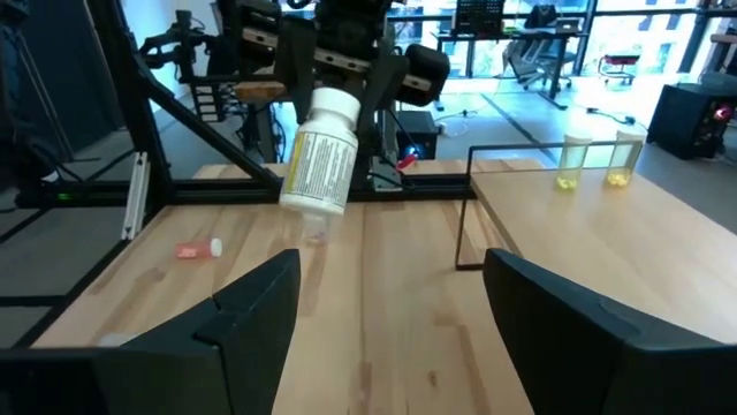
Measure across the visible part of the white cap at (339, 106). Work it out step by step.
Real size ~ 3.8 cm
Edge pixels: (312, 93), (358, 115)
Size in the image = sqrt((358 - 312)**2 + (115 - 93)**2) = 51 px
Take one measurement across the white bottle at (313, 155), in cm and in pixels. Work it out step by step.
Real size ~ 4.6 cm
Edge pixels: (292, 150), (352, 165)
Size in the image = sqrt((352 - 292)**2 + (165 - 150)**2) = 62 px
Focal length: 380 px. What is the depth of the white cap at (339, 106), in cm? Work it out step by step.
Distance = focal length * real size / size in the image = 380 * 3.8 / 51 = 28.3 cm
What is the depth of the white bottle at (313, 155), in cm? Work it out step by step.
Distance = focal length * real size / size in the image = 380 * 4.6 / 62 = 28.2 cm
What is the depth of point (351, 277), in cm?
50.8
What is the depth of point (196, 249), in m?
0.552
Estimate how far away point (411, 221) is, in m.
0.624
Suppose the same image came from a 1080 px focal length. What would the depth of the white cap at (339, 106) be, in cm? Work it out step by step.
Distance = focal length * real size / size in the image = 1080 * 3.8 / 51 = 80.5 cm
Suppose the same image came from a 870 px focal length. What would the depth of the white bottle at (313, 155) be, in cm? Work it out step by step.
Distance = focal length * real size / size in the image = 870 * 4.6 / 62 = 64.5 cm
